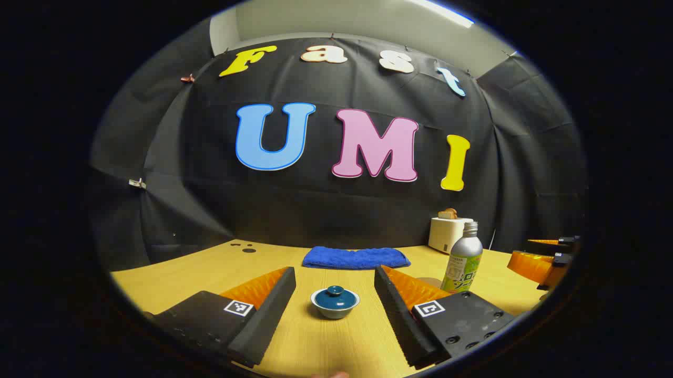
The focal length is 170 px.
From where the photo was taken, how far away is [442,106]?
2.163 feet

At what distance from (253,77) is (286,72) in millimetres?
173

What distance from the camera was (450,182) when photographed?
66.6cm

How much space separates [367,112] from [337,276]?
70.0 centimetres

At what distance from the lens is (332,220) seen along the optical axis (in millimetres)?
664

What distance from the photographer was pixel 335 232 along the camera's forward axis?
670 mm

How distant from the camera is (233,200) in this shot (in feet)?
1.999

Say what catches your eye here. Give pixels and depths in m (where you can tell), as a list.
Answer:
- wooden table (326,346)
- bottle (462,260)
- folded blue towel (356,258): 0.526 m
- small teacup (335,303): 0.209 m

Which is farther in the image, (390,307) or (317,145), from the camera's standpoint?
(317,145)

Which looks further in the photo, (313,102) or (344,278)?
(313,102)

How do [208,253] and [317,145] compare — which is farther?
[317,145]

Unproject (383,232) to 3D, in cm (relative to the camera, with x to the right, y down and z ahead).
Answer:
(20.5, 18.6, 68.3)

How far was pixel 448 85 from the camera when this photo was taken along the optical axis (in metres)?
0.674

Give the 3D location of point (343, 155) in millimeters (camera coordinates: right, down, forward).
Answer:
(31, -170, 628)

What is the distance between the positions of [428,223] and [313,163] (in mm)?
600

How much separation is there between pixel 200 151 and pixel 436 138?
1102mm

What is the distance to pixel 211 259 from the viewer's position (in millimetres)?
374

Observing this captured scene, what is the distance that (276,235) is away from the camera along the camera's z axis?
65.8cm
